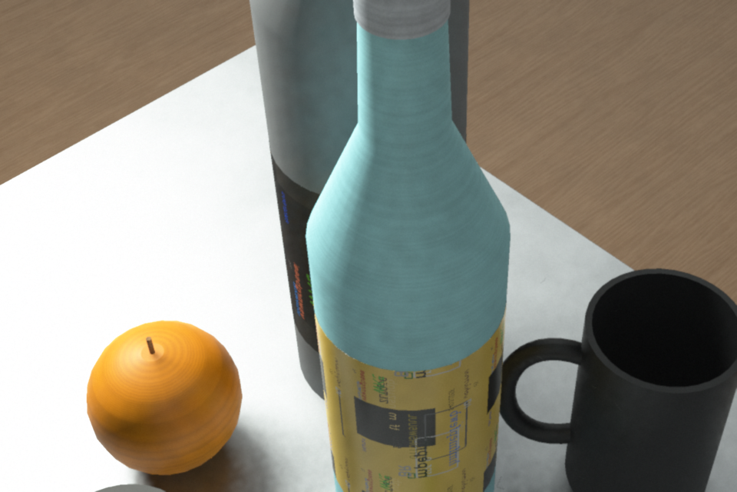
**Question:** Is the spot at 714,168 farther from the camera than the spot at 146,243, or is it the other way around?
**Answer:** spot at 714,168

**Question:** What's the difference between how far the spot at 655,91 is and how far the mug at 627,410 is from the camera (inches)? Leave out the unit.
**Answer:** 54.0

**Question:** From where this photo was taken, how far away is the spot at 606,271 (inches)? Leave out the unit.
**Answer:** 26.3

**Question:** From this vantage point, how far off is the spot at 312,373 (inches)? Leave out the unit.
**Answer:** 23.9

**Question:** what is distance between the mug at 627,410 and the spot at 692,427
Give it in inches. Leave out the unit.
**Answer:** 1.1

